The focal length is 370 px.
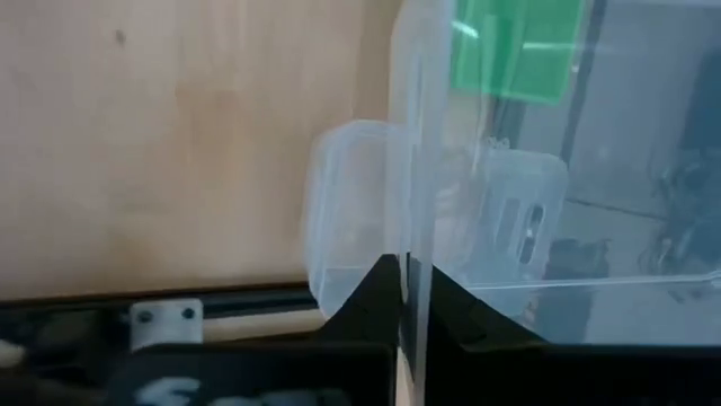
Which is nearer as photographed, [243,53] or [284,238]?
[243,53]

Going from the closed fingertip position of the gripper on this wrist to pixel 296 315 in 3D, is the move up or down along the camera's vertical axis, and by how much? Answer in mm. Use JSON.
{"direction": "down", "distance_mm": 81}

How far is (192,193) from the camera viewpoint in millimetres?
290

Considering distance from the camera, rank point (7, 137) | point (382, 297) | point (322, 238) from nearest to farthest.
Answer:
point (382, 297), point (7, 137), point (322, 238)

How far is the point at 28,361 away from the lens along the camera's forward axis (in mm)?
247

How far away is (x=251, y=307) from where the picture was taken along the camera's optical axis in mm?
312

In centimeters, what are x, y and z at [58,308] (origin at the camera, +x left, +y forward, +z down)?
(22.0, 26.2, 7.5)

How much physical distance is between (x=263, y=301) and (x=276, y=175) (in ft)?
0.36

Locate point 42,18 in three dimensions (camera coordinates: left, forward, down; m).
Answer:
(0.204, 0.232, -0.119)

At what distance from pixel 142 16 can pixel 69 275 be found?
0.20 m

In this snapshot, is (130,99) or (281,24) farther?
(281,24)

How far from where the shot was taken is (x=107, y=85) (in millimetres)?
253

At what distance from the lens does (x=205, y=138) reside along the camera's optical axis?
28.4cm

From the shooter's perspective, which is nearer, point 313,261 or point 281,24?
point 281,24

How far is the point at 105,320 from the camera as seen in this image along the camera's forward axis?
0.27 metres

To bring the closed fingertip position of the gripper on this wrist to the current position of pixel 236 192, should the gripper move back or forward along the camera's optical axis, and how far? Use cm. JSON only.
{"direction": "forward", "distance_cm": 19.3}

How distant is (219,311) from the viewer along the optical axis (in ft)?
0.99

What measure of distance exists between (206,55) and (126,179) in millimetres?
110

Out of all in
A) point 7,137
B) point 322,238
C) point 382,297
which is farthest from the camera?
point 322,238

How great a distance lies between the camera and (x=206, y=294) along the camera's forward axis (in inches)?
11.93

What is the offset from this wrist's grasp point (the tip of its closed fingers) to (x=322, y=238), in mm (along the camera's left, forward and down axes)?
(46, 230, 12)

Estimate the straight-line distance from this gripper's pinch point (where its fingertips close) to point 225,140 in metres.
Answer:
0.23

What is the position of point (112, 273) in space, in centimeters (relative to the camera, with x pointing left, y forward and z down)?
(19.3, 28.0, 5.3)

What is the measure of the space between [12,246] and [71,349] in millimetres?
83

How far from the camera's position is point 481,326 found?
0.207 feet

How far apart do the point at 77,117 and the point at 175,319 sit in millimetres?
163

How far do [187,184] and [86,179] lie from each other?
0.219ft
